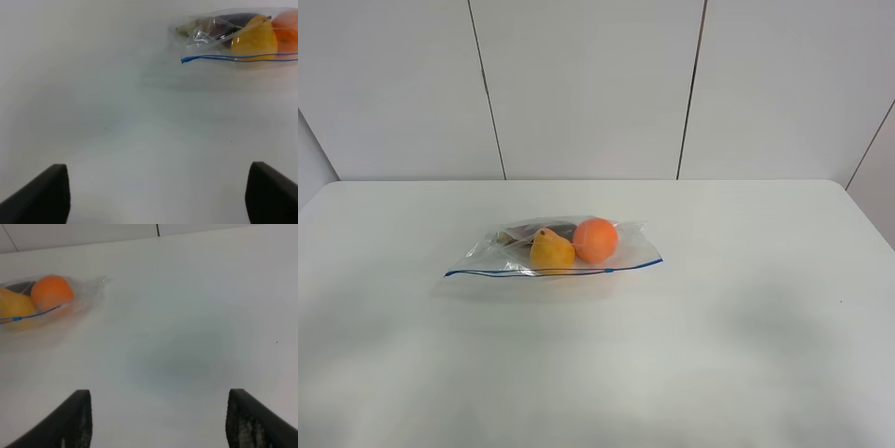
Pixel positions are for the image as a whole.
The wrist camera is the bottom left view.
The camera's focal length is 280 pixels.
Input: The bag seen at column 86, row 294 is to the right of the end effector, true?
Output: no
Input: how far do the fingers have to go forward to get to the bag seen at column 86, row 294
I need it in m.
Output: 0.408
